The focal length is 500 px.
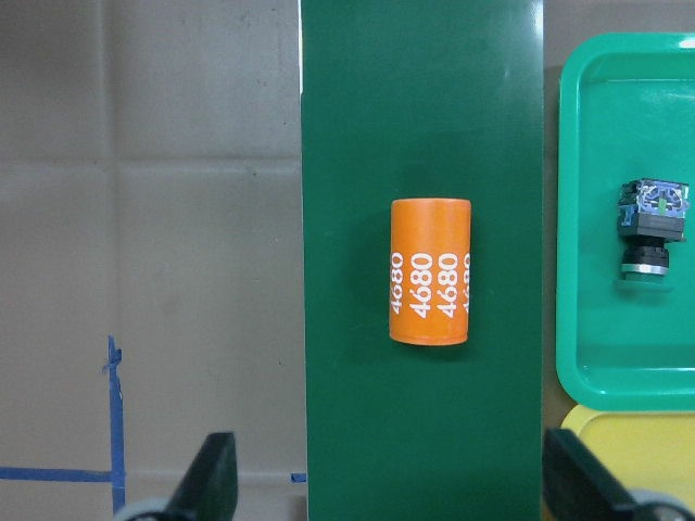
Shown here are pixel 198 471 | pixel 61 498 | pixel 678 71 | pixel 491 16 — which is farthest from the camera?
pixel 61 498

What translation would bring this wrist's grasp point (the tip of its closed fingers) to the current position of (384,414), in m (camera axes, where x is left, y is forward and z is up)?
(-0.009, 0.158, -0.039)

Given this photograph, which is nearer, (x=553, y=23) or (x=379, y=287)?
(x=379, y=287)

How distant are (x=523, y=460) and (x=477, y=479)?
0.104 feet

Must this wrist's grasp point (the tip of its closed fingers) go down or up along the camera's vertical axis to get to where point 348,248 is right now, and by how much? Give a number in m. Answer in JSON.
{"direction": "up", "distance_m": 0.066}

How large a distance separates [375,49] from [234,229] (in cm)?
17.0

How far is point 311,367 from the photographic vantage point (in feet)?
1.04

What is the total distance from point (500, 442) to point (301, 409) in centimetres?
15.3

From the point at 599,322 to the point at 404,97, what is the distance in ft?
0.75

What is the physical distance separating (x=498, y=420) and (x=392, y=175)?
0.552 feet

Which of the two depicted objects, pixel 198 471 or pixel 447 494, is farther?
pixel 447 494

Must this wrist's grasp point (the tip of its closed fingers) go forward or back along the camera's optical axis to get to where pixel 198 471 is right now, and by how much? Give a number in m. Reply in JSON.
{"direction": "back", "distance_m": 0.039}

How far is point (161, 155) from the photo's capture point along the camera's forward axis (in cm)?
38.6

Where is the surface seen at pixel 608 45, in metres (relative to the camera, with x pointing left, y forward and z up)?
(-0.175, 0.343, 0.146)

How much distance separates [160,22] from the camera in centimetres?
38.1

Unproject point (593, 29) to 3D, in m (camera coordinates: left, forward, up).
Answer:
(-0.178, 0.372, 0.169)

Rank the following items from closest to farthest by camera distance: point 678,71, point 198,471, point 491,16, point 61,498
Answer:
point 198,471 < point 491,16 < point 678,71 < point 61,498

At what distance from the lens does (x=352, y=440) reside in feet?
1.05

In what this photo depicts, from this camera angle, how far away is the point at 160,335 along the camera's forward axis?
0.39 meters

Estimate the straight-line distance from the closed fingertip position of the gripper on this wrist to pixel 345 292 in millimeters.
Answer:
159

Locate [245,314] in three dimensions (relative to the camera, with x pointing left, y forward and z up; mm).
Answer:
(84, 390, -44)

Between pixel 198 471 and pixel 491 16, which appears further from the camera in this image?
pixel 491 16

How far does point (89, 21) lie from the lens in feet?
1.25

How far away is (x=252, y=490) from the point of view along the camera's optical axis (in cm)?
39.7

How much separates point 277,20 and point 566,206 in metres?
0.25

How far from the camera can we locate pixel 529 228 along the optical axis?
1.017ft

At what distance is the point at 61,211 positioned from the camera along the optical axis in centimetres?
39.0
